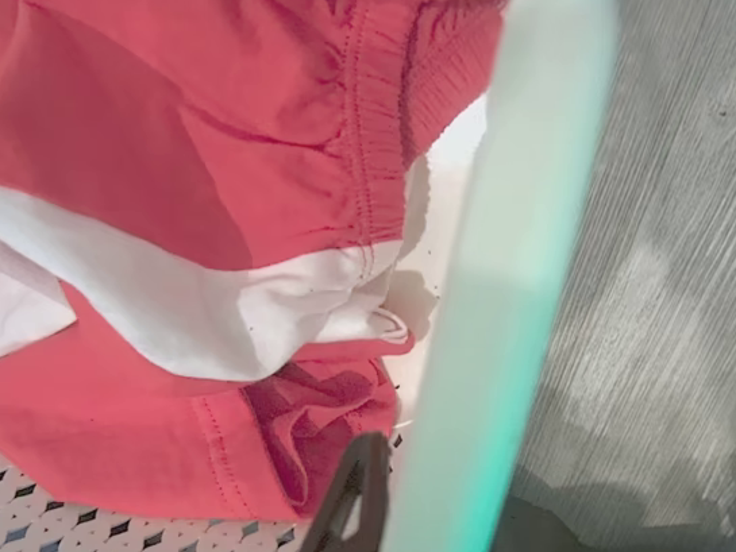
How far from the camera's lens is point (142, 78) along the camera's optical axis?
0.597ft

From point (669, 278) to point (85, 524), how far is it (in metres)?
0.312

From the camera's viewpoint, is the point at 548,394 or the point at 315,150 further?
the point at 548,394

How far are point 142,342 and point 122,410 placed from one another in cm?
3.3

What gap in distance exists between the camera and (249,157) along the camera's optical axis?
18.0cm

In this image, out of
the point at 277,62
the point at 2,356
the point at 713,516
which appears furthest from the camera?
the point at 713,516

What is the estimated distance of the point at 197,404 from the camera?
0.599 feet

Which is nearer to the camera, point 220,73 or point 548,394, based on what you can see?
point 220,73

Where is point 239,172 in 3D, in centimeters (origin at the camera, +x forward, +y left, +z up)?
(18.1, 3.4, 2.7)

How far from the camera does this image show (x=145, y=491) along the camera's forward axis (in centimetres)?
18.1

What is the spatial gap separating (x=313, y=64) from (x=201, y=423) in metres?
0.099

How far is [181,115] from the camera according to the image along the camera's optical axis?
18.3cm

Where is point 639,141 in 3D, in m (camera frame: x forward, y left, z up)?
(0.355, -0.143, 0.071)

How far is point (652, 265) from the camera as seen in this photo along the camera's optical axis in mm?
365

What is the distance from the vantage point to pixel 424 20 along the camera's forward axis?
17.3 centimetres

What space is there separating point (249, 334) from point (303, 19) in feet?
0.268

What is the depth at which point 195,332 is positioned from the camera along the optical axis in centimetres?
17.1

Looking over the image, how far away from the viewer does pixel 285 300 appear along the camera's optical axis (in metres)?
0.181

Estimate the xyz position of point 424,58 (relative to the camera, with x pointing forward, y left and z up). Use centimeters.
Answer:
(17.6, -1.5, 5.6)

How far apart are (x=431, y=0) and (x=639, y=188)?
9.18 inches

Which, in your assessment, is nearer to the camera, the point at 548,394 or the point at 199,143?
the point at 199,143

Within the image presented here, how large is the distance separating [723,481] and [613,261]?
0.149m

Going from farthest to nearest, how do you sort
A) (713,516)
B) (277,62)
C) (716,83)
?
(713,516) → (716,83) → (277,62)
